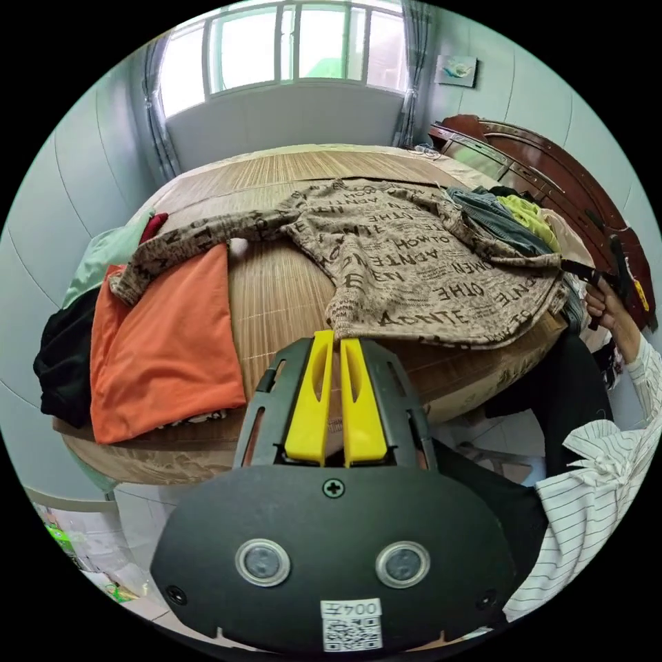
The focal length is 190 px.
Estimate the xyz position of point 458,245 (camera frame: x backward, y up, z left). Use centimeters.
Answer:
(-40.3, 23.4, -31.3)

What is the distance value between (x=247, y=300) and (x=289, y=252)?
13.9 centimetres

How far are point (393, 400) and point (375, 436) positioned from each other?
0.73 inches

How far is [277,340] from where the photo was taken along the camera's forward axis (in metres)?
0.28

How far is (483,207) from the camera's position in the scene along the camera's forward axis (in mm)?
487

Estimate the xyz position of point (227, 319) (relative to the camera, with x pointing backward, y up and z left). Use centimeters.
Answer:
(-27.4, 2.8, 16.7)

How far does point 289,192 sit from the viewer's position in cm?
52.1

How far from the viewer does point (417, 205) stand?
0.50 m

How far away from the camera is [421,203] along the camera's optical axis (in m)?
0.49

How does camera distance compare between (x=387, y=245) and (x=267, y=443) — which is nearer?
(x=267, y=443)

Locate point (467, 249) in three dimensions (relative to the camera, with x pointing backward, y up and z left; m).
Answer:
(-0.398, 0.224, -0.338)

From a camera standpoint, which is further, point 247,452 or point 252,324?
point 252,324

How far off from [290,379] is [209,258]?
0.36m

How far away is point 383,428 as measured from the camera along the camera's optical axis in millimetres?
69

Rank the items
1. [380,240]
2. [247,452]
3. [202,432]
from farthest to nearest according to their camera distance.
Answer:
[380,240]
[202,432]
[247,452]

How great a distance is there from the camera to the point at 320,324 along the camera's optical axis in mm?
286

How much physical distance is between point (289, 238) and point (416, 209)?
39.4 cm

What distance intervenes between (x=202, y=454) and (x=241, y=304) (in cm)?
24.1

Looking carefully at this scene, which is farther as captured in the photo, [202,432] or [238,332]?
[238,332]

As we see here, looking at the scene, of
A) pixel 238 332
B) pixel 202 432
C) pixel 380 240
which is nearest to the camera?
pixel 202 432

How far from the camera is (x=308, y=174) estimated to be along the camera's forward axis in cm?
61.1

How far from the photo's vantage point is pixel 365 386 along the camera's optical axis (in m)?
0.09

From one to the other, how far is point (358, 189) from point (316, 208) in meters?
0.22
